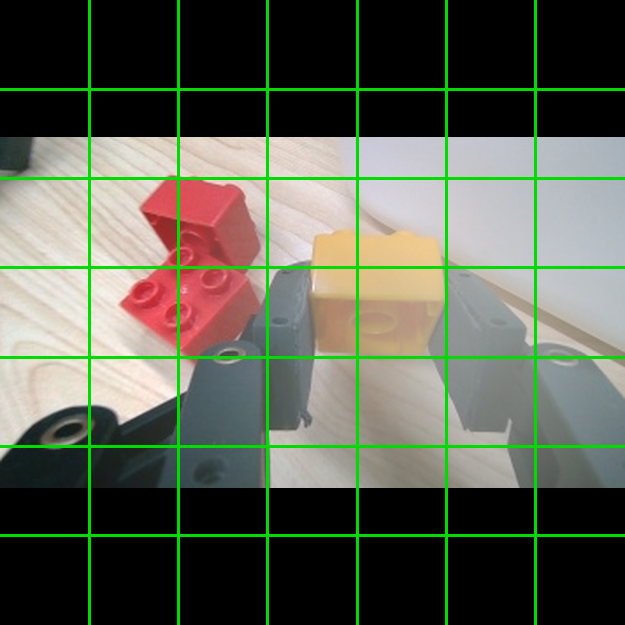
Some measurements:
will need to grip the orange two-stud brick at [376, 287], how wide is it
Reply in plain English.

My estimate is 1.2 inches.

